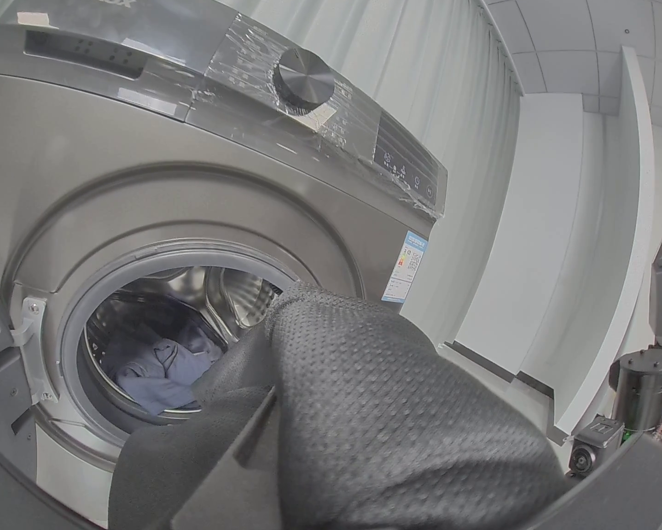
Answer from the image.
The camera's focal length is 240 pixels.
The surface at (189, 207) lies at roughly 7.2 inches from the camera.
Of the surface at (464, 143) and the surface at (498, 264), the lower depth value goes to the surface at (464, 143).
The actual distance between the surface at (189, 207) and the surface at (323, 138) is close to 5.5 inches.
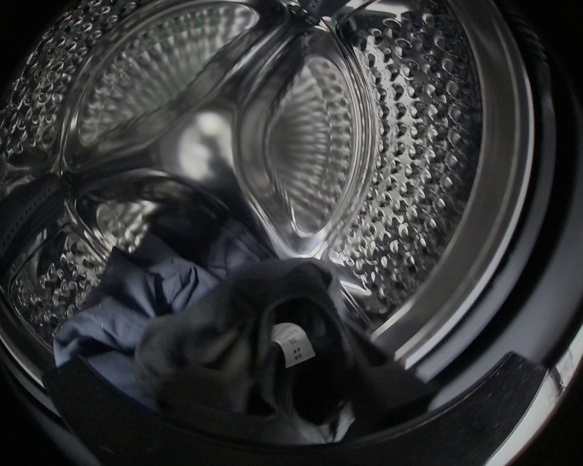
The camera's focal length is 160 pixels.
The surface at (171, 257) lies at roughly 6.8 inches from the camera.
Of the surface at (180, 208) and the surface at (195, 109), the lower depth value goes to the surface at (195, 109).
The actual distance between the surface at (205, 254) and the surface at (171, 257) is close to 3.0 inches.
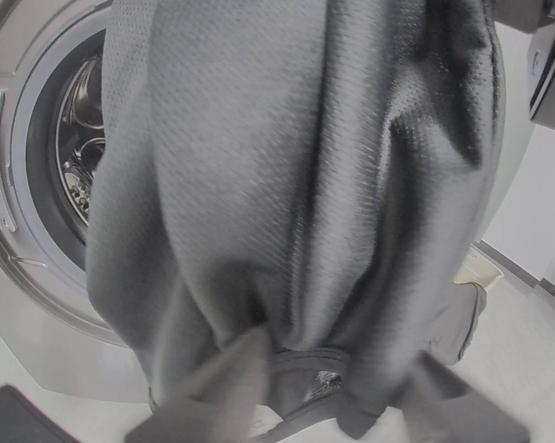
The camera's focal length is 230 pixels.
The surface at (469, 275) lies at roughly 24.8 inches from the camera.
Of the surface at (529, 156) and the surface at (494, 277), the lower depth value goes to the surface at (494, 277).
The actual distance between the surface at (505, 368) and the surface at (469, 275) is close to 18.8 inches.
